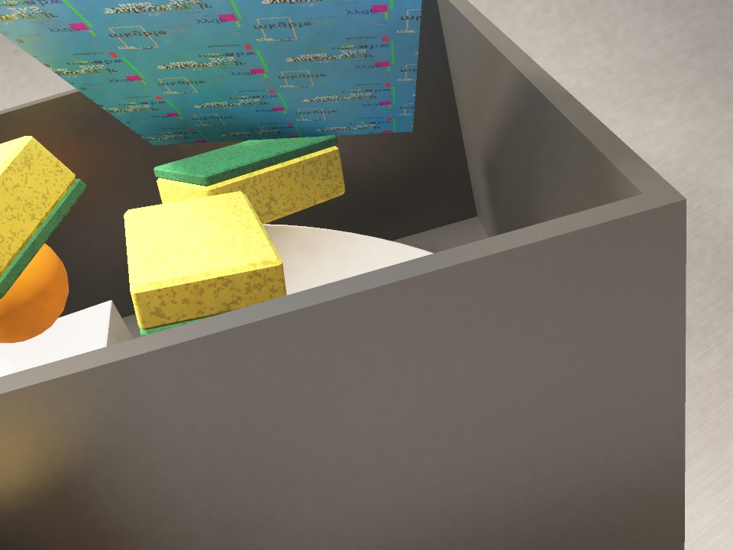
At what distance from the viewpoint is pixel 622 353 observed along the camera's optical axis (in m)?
0.226

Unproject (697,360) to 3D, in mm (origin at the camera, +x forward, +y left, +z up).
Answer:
(374, -171, -45)

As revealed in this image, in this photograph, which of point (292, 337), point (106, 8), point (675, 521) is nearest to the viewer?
point (292, 337)

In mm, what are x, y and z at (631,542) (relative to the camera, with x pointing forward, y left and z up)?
(282, -104, -105)

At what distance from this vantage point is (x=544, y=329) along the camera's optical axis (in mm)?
217

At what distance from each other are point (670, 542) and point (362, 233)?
304 millimetres

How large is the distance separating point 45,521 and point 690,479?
262 millimetres

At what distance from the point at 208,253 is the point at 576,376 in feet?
0.477

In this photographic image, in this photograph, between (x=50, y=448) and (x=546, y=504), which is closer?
(x=50, y=448)

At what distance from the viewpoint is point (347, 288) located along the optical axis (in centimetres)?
20.3

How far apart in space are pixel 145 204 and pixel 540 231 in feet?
1.164

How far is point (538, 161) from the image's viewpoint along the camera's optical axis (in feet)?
1.019

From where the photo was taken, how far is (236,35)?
27.6 cm

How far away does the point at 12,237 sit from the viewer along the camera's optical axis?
1.060 feet

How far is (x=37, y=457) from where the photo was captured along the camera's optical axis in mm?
218

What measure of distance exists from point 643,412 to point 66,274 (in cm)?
33.2

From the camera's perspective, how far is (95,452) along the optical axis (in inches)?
8.65

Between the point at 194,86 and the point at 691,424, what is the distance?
0.282 meters

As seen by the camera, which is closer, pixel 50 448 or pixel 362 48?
pixel 50 448

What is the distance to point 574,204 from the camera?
275mm

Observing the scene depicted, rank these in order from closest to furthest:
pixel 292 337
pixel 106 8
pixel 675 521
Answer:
pixel 292 337 < pixel 106 8 < pixel 675 521

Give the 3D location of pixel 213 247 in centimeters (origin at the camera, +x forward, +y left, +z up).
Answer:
(28.9, 6.1, 1.1)

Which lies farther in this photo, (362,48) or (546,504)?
(362,48)
